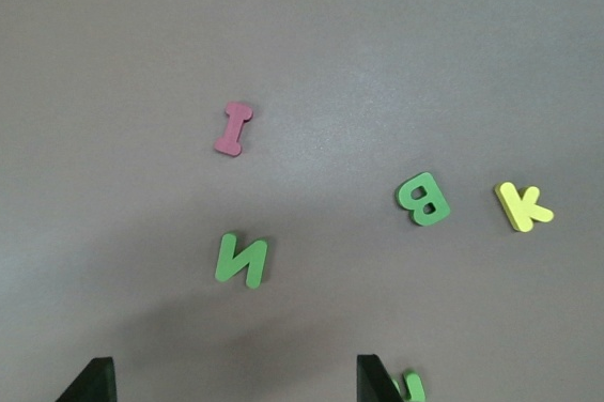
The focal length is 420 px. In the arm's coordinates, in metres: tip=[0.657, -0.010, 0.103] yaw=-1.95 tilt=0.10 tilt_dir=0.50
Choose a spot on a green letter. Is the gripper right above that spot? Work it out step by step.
Green letter: at (253, 257)
Where the gripper would land: (258, 293)
Gap right in the image ≈ -0.002 m
Gap up in the image ≈ 0.026 m
Image right, in the arm's axes = (cos(yaw), sin(yaw)) = (cos(-1.95), sin(-1.95)) = (-0.370, -0.929)
Image up, in the arm's axes = (-sin(yaw), cos(yaw)) = (0.929, -0.370)
Move = gap right · image right + gap up · image up = -0.002 · (-0.370, -0.929) + 0.026 · (0.929, -0.370) = (0.025, -0.008) m
New position = tip + move = (0.657, -0.010) + (0.025, -0.008) = (0.682, -0.018) m
Distance to move = √(0.025² + (-0.008)²) = 0.026 m
Lined up (within 0.02 m)? 0.026 ≥ 0.02, so no
